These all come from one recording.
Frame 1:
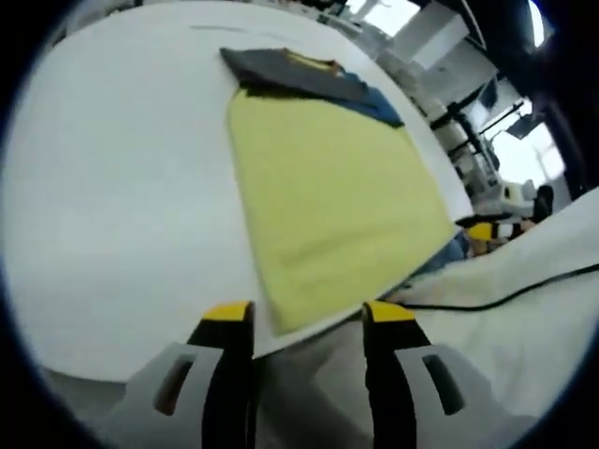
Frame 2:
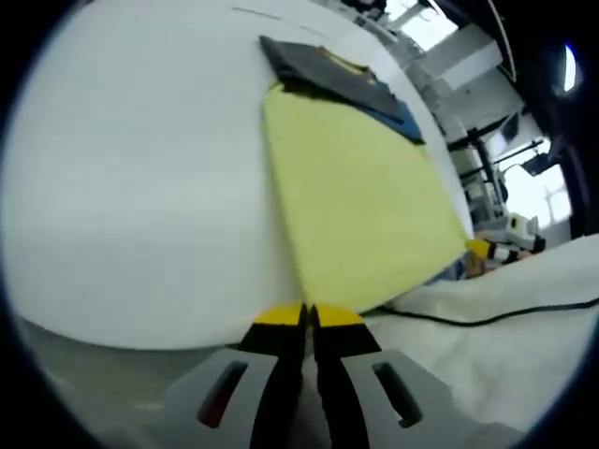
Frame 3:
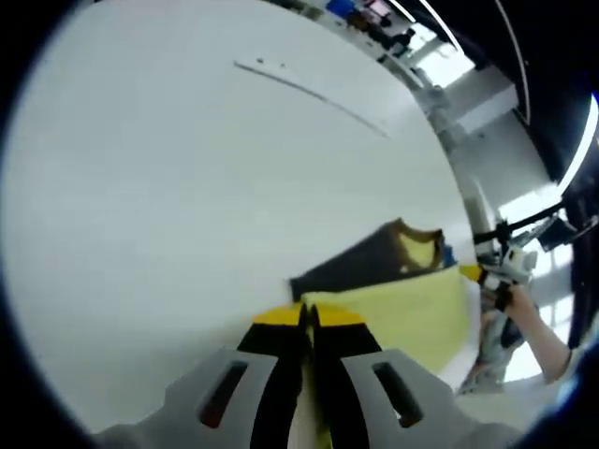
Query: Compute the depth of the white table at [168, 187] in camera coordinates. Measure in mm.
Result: 102 mm
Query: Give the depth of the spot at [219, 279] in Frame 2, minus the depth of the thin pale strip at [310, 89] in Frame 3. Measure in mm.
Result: -101 mm
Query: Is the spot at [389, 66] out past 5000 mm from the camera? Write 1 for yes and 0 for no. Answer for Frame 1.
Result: 0
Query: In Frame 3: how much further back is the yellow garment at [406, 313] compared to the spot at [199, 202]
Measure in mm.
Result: 48 mm
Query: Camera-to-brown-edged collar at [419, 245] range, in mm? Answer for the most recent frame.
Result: 234 mm
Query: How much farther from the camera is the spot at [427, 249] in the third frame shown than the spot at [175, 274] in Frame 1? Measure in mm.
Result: 140 mm
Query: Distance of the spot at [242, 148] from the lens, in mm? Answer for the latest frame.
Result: 141 mm
